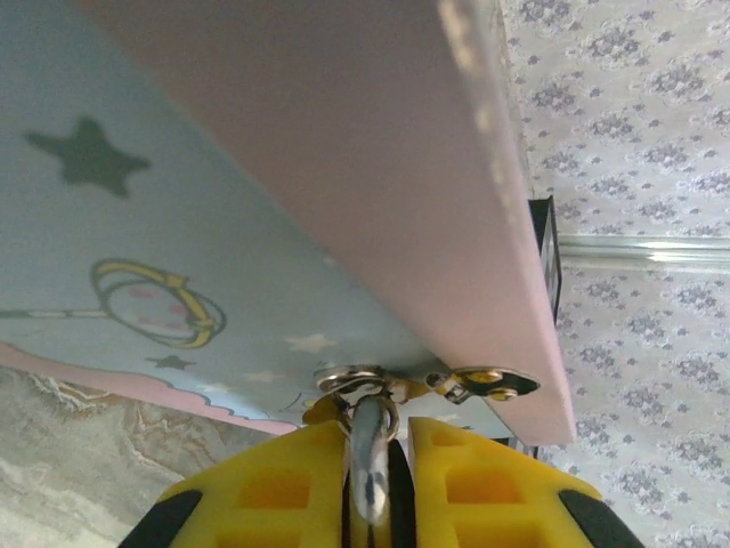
Is the separation between point (x=551, y=207) and the camera under 66 cm? Answer in JSON. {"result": true}
What distance separates point (x=694, y=246) from the camera, in centimetres? Answer in JSON. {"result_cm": 70}
Work out which of point (x=177, y=516) and point (x=24, y=505) is closer to the camera. Answer in JSON. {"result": "point (x=177, y=516)"}
